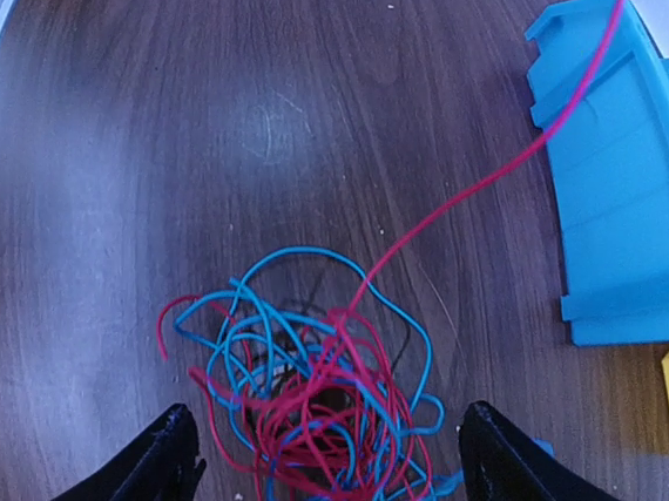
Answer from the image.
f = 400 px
The blue plastic bin at (621,155) — depth?
(A) 268 mm
(B) 181 mm
(C) 122 mm
(D) 398 mm
(B) 181 mm

Which side of the fingers is the blue plastic bin at (621,155) on, and how far over?
(A) 167 mm right
(B) 167 mm left
(A) 167 mm right

Up or down from the gripper's aim in the wrist cam: how far to the blue plastic bin at (621,155)?
(A) 46 mm down
(B) 46 mm up
(B) 46 mm up

